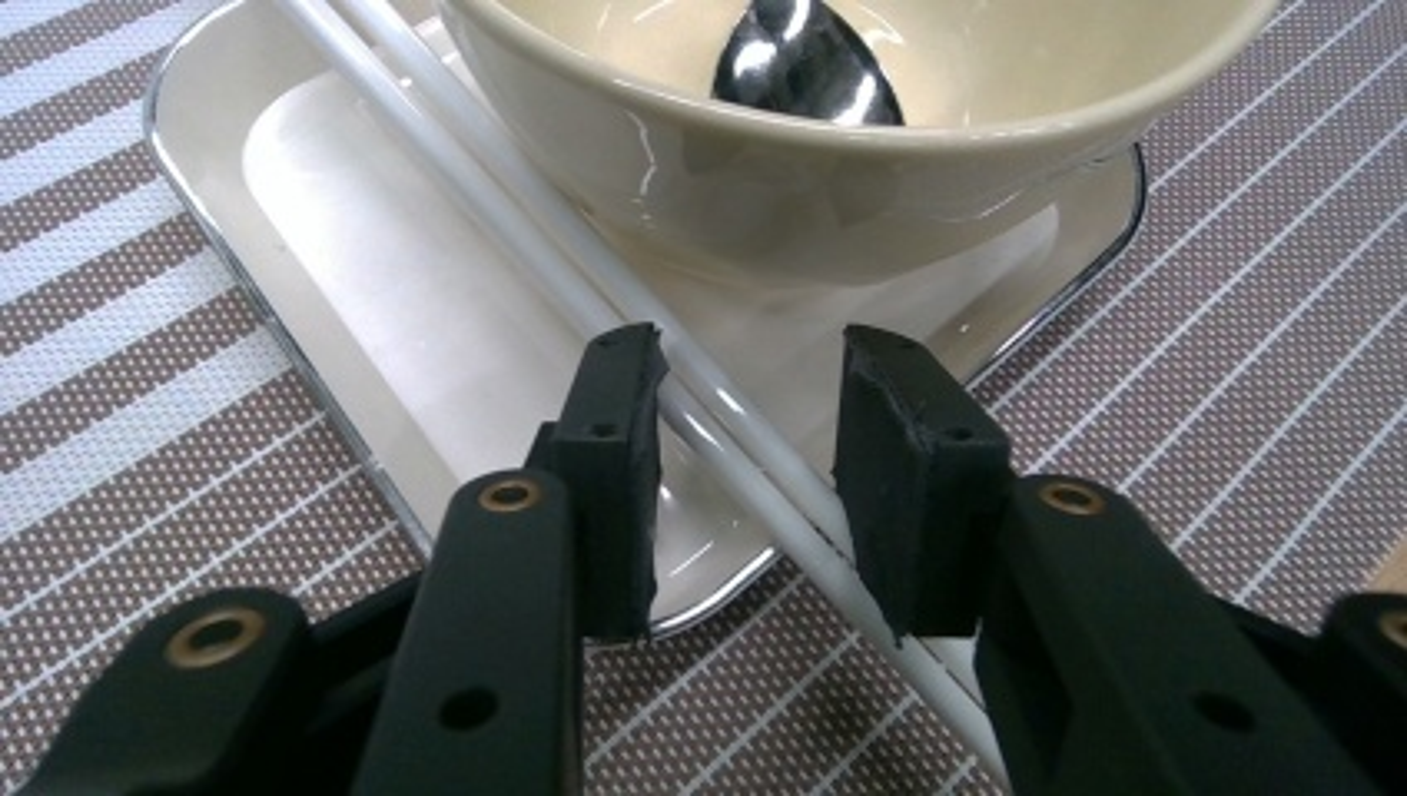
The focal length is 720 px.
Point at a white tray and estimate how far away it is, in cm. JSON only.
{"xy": [383, 313], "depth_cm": 13.6}
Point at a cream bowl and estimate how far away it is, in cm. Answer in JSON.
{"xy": [864, 150], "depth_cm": 7.2}
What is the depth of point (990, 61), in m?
0.138
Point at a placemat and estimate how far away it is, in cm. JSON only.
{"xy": [150, 482], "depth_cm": 12.4}
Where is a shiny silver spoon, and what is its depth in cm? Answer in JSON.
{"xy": [804, 64], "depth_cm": 12.3}
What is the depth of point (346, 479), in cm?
12.6
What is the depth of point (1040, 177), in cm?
8.4
